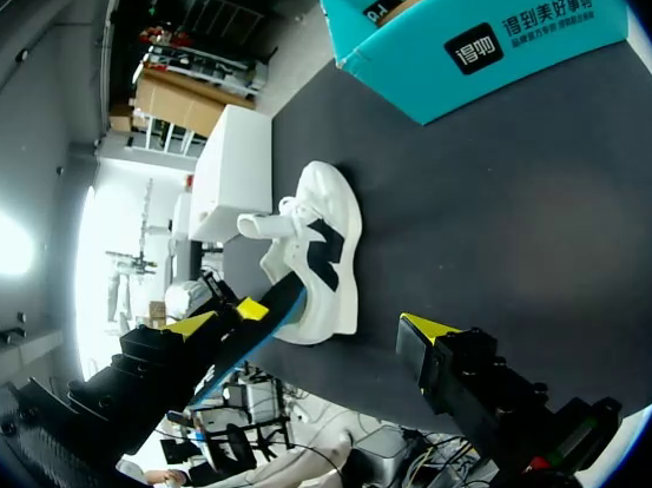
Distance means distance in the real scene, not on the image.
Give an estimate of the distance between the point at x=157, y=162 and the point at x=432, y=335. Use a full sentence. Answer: The real-world distance between the point at x=157, y=162 and the point at x=432, y=335 is approximately 5.467 m.
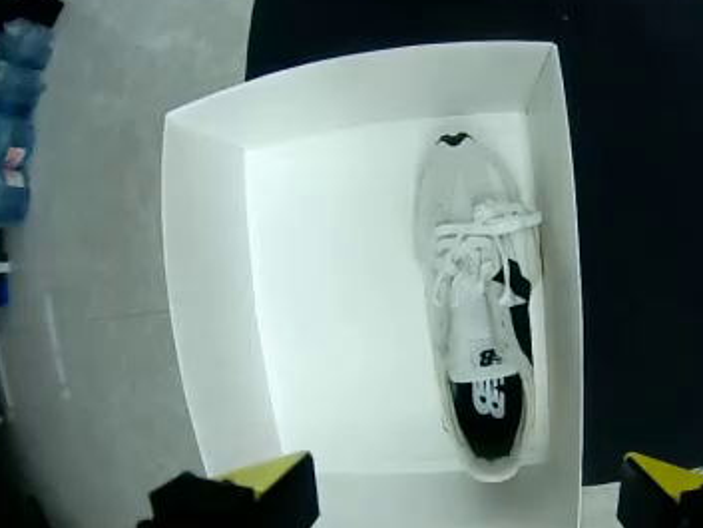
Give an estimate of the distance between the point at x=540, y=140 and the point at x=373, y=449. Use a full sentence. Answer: The real-world distance between the point at x=540, y=140 and the point at x=373, y=449 is approximately 0.346 m.
